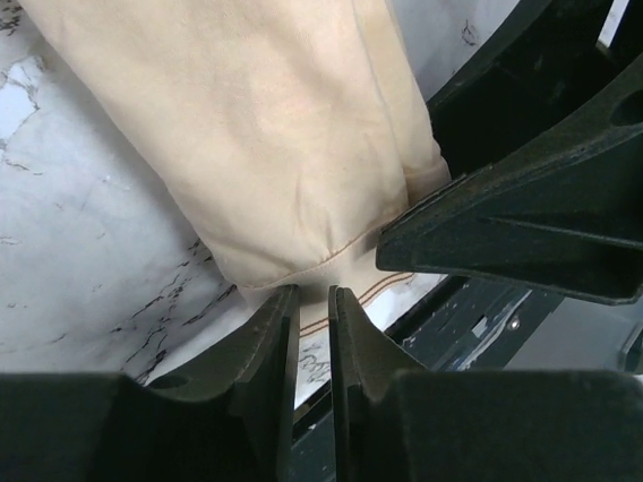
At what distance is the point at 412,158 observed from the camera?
149 millimetres

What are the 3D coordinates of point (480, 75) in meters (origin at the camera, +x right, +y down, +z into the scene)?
(0.054, -0.056, 0.148)

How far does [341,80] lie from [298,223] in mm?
42

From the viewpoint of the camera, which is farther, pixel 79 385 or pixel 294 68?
pixel 294 68

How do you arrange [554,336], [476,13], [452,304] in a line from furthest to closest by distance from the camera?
[554,336], [452,304], [476,13]

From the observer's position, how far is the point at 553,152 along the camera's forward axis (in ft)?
0.362

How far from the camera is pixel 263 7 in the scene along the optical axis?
0.344 ft

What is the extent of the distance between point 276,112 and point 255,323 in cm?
5.6

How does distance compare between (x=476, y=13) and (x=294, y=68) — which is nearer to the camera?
(x=294, y=68)

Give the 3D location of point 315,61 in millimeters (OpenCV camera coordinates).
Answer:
(-2, -47, 117)

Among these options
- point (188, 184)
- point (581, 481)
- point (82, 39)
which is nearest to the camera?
point (581, 481)

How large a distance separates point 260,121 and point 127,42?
1.40 inches

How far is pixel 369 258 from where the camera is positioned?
15.7 centimetres

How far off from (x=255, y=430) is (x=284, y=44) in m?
0.090

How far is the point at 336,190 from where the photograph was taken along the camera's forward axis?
135 mm

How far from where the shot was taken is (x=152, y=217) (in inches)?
5.08

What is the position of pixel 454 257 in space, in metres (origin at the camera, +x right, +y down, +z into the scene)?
(0.043, 0.005, 0.144)

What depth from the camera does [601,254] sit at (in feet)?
0.453

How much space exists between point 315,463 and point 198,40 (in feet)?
0.681

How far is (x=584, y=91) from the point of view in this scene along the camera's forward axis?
15.0cm

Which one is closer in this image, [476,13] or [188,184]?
[188,184]

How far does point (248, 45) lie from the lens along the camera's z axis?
0.109 meters

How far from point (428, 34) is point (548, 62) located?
0.053m
